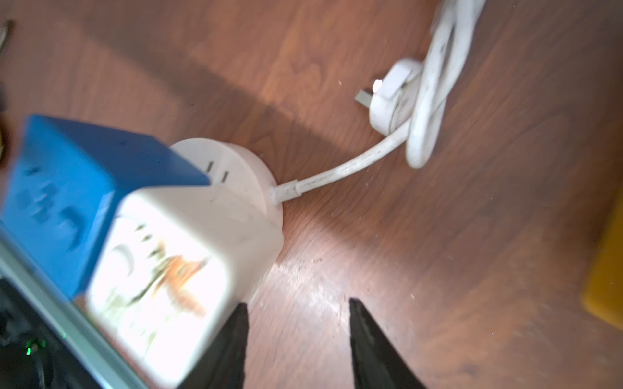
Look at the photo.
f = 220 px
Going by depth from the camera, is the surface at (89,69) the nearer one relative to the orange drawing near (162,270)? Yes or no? no
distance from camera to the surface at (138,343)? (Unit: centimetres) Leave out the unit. 8.6
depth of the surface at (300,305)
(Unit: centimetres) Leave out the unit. 15.9
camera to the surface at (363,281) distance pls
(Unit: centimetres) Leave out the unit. 14.6
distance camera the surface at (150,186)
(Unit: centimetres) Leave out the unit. 9.7
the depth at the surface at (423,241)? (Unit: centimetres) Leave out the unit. 13.5
